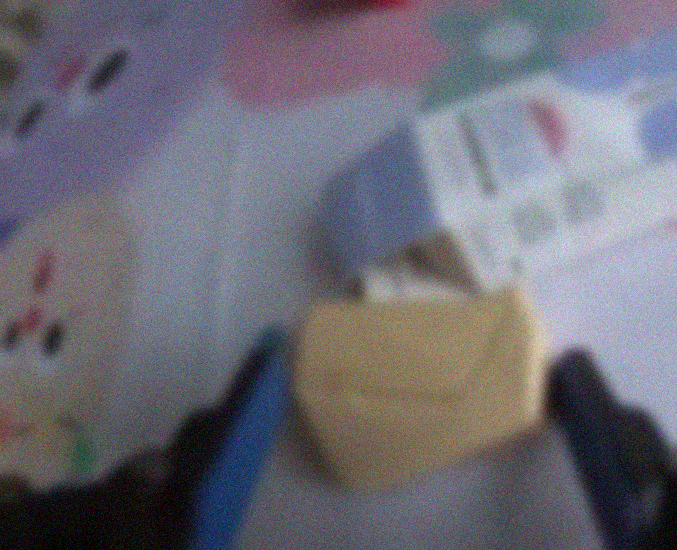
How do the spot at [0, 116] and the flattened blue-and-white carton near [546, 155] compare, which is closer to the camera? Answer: The flattened blue-and-white carton near [546, 155].
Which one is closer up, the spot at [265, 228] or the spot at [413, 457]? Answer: The spot at [413, 457].
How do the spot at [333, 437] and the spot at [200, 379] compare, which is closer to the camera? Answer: The spot at [333, 437].
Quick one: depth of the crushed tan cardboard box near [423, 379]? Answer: 11.7 centimetres.
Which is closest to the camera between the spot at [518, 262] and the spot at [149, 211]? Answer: The spot at [518, 262].
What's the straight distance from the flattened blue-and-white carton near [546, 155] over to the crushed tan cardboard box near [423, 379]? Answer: 5.8 centimetres.
